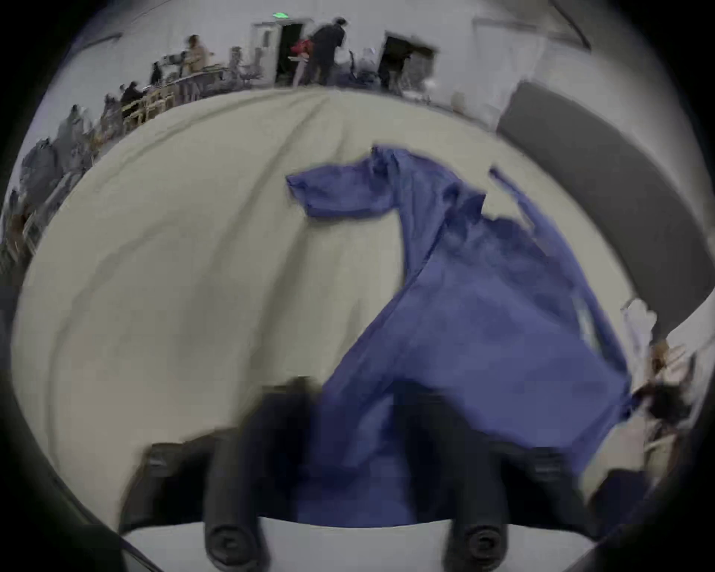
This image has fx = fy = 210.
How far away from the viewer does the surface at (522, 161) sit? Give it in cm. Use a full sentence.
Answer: The camera is separated from the surface at (522, 161) by 70.4 cm.
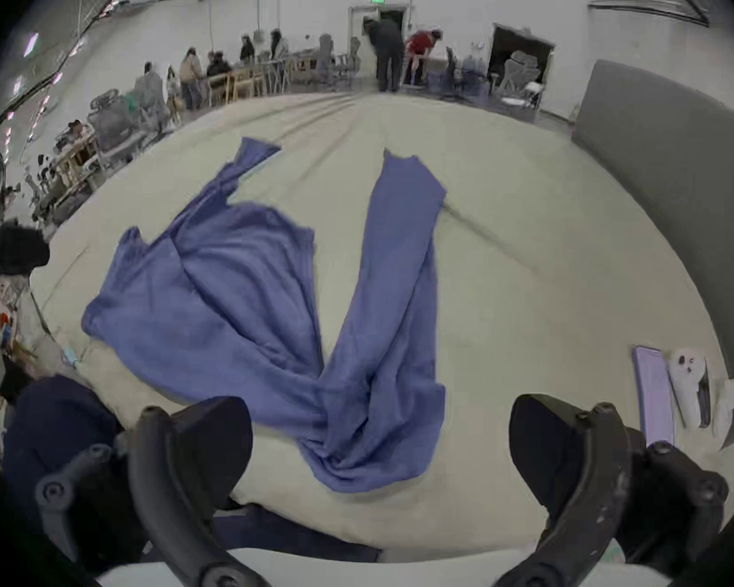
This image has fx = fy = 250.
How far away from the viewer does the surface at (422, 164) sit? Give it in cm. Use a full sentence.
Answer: The camera is separated from the surface at (422, 164) by 43.2 cm.
